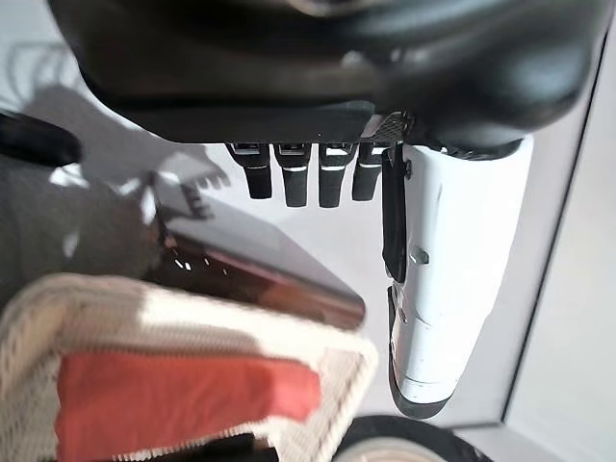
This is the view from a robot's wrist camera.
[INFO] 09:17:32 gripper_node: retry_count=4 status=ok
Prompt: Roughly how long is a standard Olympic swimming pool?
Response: An Olympic swimming pool is 50 metres long.

Prompt: Depth of pixel column 308, row 298 from the viewer? (in millimetres)
Response: About 372 mm.

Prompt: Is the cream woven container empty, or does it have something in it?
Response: It has something in it.

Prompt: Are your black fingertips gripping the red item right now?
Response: No, they aren't.

Prompt: depth from camera for pixel column 166, row 338
(in millimetres)
Response: About 259 mm.

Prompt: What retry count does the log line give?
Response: The log line gives a retry count of 4.

Prompt: Let me know the depth of the low dark brown box located at column 269, row 279. (in millimetres)
Response: About 342 mm.

Prompt: Please tell me the depth of pixel column 373, row 211 as seen from the camera. (in millimetres)
Response: About 912 mm.

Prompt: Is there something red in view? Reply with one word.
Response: Yes

